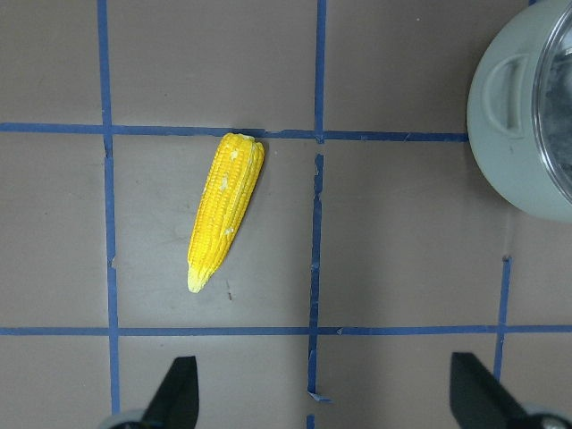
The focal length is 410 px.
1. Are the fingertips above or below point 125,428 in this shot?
In the shot, the fingertips are above point 125,428.
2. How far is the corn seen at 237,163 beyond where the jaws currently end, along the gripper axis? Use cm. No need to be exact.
About 29cm.
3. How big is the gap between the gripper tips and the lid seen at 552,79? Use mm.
346mm.
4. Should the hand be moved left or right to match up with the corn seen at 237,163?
Left, no doubt.
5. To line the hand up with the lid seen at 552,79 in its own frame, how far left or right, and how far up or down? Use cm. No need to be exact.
Shift 22cm to the right and 15cm up.
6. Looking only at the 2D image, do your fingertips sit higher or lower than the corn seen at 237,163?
The fingertips are lower in the 2D image.
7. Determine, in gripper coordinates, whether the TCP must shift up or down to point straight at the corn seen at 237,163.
The gripper should go up.
